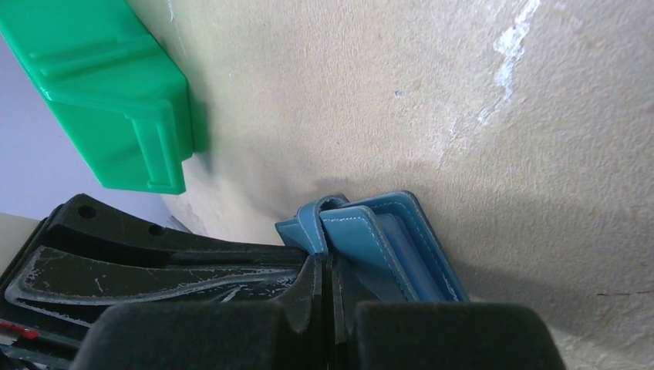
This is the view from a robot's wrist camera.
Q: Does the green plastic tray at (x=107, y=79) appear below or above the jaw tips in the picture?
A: above
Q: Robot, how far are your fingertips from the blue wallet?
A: 0.035 metres
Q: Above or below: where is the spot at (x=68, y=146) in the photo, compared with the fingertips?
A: above
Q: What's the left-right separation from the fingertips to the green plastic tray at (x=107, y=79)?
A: 0.142 metres to the left
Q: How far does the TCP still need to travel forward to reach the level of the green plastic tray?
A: 0.114 metres
